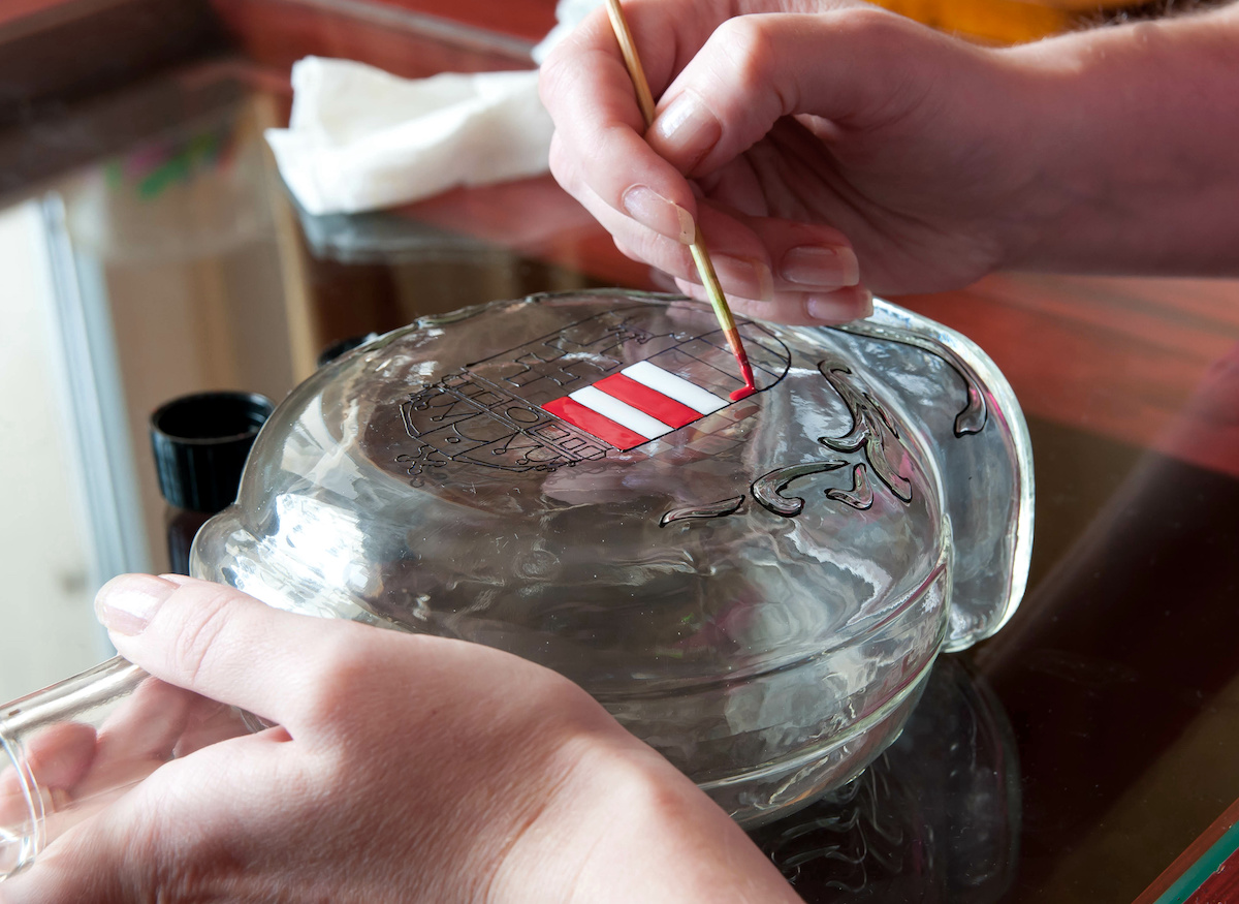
From where the picture was taken, the small black container at (205,446) is about 41.5 centimeters away.
Width-wise, the small black container at (205,446) comes in at 2.5 centimeters.
The crumpled tissue at (405,134) is at a depth of 59.7 centimeters.
